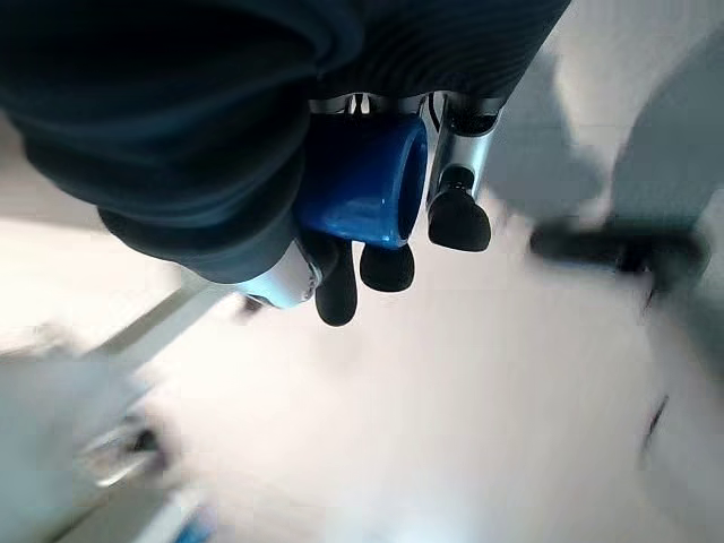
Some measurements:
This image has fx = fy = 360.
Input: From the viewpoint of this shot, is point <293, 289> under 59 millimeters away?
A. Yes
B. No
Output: B. No
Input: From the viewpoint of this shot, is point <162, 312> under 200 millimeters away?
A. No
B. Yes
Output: A. No
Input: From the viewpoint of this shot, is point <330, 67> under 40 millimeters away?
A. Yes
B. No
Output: B. No
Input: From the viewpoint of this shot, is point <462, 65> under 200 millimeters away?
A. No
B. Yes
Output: B. Yes
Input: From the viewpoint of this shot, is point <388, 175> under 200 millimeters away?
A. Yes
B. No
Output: A. Yes
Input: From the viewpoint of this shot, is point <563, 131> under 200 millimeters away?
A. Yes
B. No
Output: B. No
